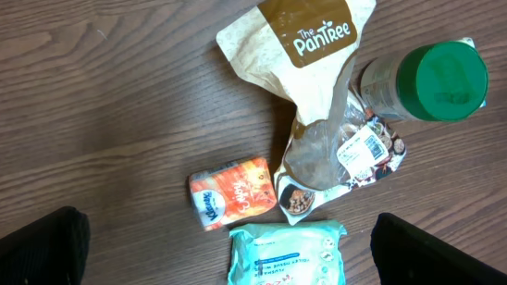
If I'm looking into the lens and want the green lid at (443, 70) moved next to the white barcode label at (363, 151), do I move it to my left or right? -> Right
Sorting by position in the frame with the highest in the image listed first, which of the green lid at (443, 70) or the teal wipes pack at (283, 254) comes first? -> The green lid
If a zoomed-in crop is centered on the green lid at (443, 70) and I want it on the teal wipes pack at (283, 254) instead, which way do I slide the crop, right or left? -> Left
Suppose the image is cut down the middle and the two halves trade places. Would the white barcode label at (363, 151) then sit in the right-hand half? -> No
